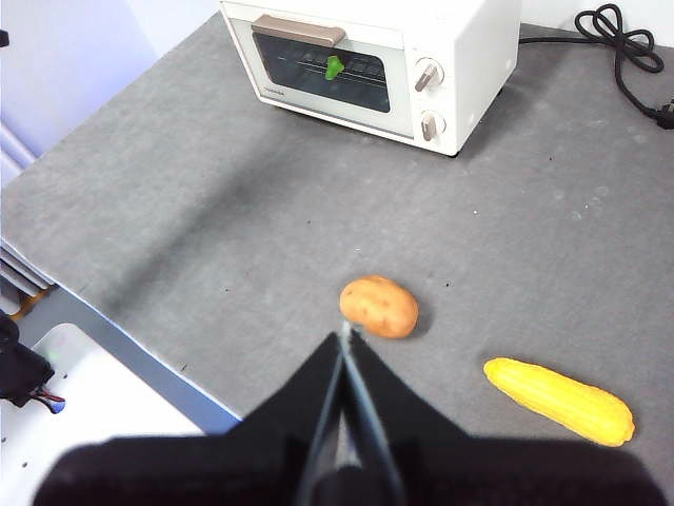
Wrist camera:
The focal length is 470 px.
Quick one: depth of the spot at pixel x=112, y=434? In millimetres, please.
535 millimetres

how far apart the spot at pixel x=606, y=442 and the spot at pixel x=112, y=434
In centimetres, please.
50.6 centimetres

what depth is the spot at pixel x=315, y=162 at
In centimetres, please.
72.2 centimetres

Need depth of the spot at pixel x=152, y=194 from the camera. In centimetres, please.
75.0 centimetres

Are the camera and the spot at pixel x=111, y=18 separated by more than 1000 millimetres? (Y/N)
Y

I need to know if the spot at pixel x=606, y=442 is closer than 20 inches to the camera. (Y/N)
Y

